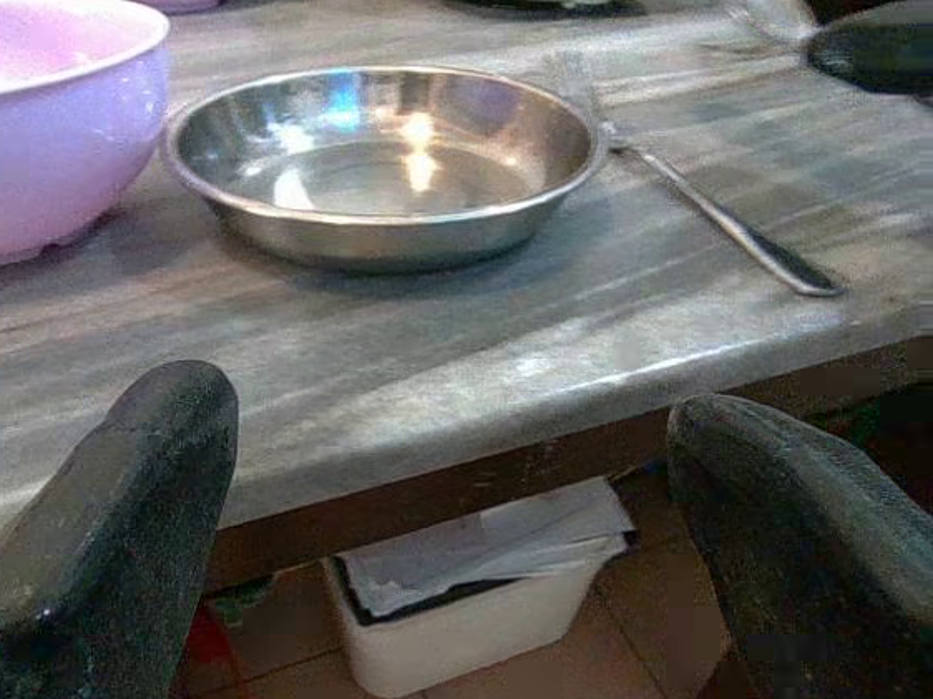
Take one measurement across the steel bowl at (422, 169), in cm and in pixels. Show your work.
Physical size ≈ 13.7 cm
Edge pixels: (171, 169), (595, 169)
Size in the image = 595 - 171 = 424 px
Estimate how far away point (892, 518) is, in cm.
6.5
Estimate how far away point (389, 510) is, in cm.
18.3
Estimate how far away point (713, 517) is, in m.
0.09
